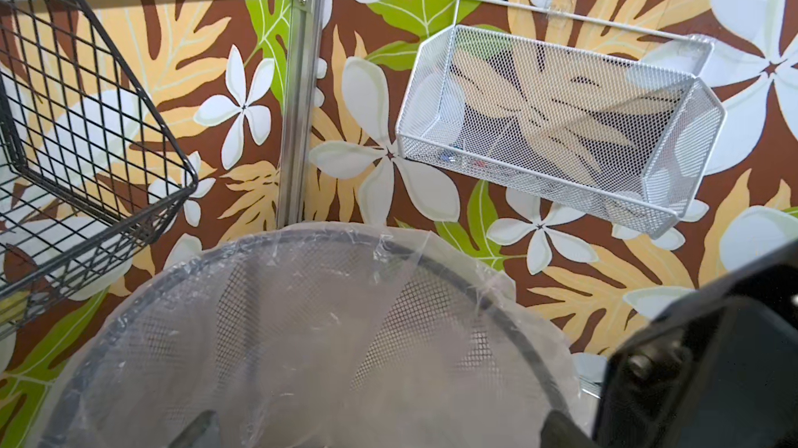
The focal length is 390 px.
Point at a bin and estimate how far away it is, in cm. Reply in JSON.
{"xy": [309, 303], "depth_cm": 28.3}
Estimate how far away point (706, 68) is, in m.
0.387
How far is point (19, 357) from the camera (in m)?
0.338
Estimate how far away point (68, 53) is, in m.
0.286
